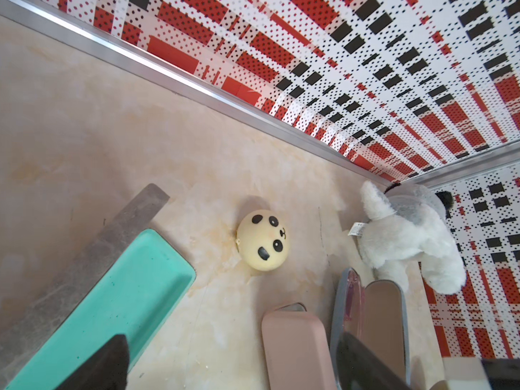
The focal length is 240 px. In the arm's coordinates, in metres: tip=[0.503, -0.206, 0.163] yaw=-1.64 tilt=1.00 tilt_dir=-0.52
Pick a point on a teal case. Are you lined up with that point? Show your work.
Teal case: at (115, 305)
Where the gripper would land if it went straight down: (137, 330)
Error right in the picture ≈ -0.019 m
Error up in the picture ≈ 0.019 m
Picture right, in the arm's axes = (cos(yaw), sin(yaw)) = (cos(-1.64), sin(-1.64)) = (-0.069, -0.998)
Picture up, in the arm's axes = (-sin(yaw), cos(yaw)) = (0.998, -0.069)
Move = error right · picture right + error up · picture up = -0.019 · (-0.069, -0.998) + 0.019 · (0.998, -0.069) = (0.020, 0.018) m
Target = tip + move = (0.503, -0.206) + (0.020, 0.018) = (0.523, -0.188) m
Distance to move = √(0.020² + 0.018²) = 0.027 m
Lined up (within 0.02 m)? 0.027 ≥ 0.02, so no
